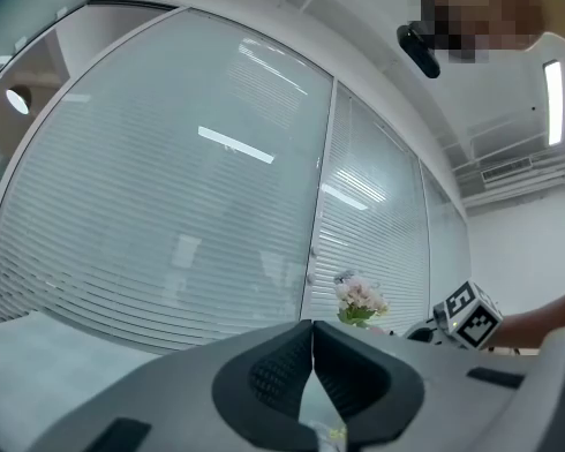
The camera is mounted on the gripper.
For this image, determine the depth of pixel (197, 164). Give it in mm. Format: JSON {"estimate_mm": 509}
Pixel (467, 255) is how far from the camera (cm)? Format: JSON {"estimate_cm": 172.4}
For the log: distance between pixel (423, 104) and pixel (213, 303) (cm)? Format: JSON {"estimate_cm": 310.7}
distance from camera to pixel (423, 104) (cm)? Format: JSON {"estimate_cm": 166.2}
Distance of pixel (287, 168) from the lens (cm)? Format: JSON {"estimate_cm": 64.0}
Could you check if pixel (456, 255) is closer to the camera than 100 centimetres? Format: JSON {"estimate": false}
